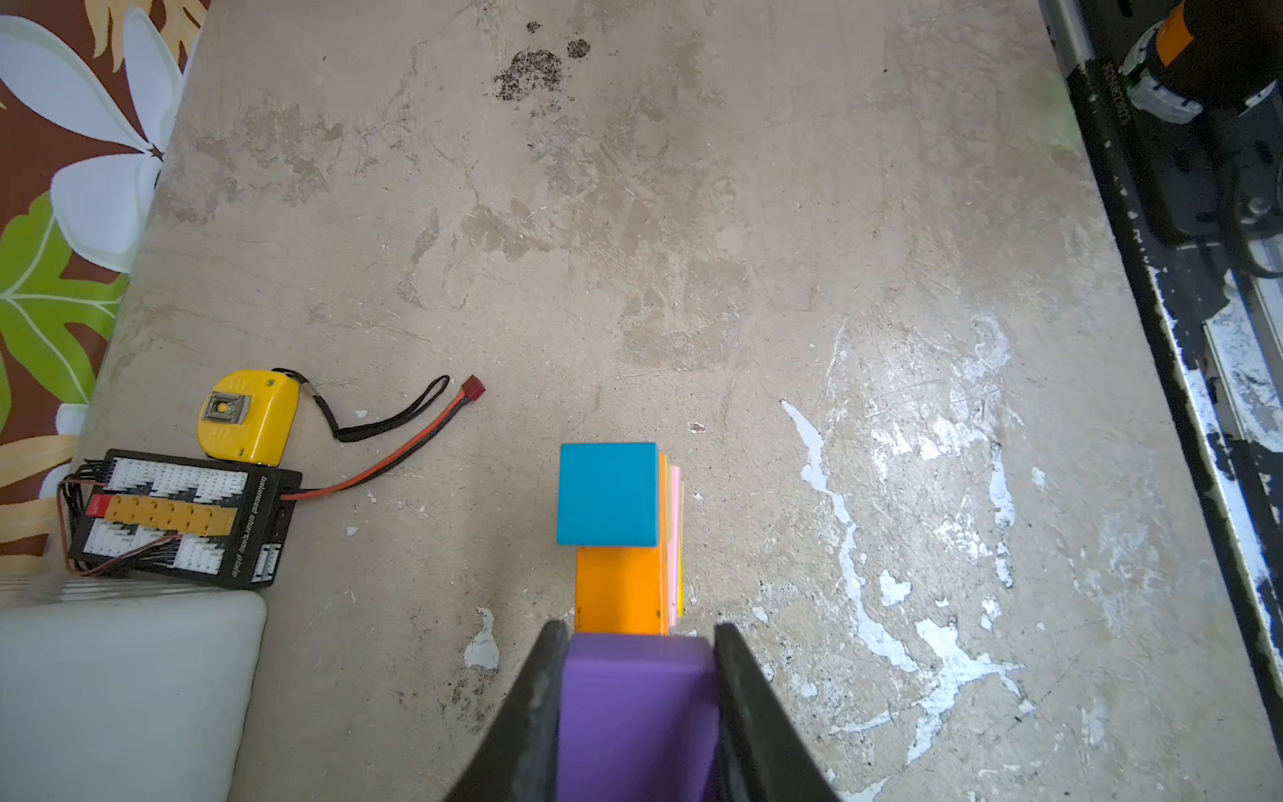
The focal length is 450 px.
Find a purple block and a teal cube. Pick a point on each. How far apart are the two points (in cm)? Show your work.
Purple block: pixel (639, 683), depth ~ 8.6 cm
Teal cube: pixel (608, 494), depth ~ 13.4 cm
Gap in the image plane ~ 2.6 cm
Depth gap = 13.4 - 8.6 = 4.8 cm
Total distance = sqrt(gap in the image plane**2 + depth gap**2) = sqrt(2.6**2 + 4.8**2) = 5.5 cm
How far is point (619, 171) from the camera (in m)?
0.325
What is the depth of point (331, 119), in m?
0.377
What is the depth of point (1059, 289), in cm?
26.4
